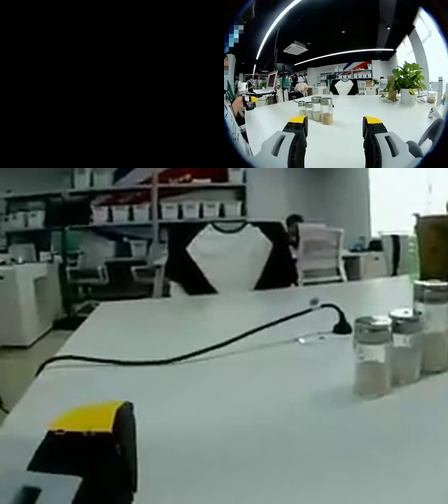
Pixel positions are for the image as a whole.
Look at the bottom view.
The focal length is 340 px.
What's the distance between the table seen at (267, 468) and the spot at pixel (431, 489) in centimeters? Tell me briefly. Roughly 13.3 centimetres.
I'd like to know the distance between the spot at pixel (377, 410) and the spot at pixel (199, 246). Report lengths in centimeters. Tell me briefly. ~98.7 centimetres
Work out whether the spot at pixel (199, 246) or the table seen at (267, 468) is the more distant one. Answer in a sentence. The more distant is the spot at pixel (199, 246).
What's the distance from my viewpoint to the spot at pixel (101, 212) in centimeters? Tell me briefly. Somewhere near 489.0 centimetres.
